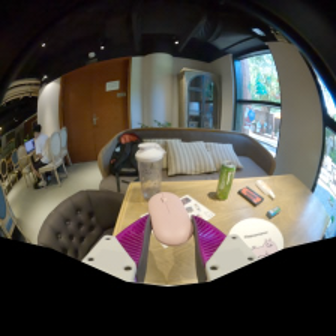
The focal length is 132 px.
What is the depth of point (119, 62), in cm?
213.9
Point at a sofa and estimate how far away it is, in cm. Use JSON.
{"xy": [185, 136], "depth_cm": 151.6}
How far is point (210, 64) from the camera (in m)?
2.397
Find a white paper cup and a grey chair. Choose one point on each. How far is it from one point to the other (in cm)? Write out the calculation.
White paper cup: at (150, 162), depth ≈ 41.7 cm
Grey chair: at (75, 222), depth ≈ 48.2 cm
Gap in the image plane ≈ 49.5 cm
Depth gap = 48.2 − 41.7 = 6.5 cm
Straight-line distance = √(gap in the image plane² + depth gap²) = √(49.5² + 6.5²) = 49.9 cm
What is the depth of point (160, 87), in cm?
248.4
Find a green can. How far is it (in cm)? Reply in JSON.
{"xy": [226, 181], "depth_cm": 45.7}
